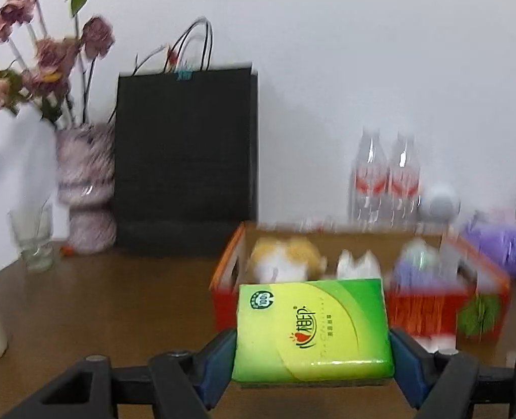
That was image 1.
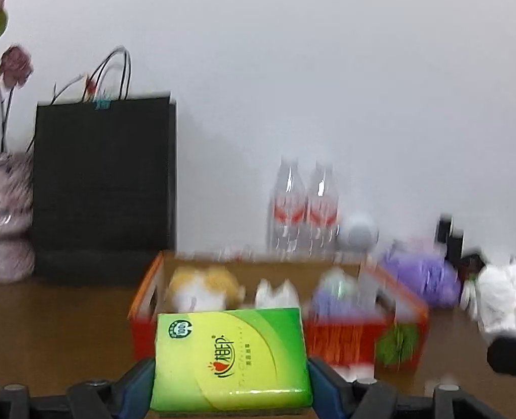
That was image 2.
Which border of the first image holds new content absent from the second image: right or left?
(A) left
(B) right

A

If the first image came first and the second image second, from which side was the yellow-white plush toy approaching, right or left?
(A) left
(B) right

B

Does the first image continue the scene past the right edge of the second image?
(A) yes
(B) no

B

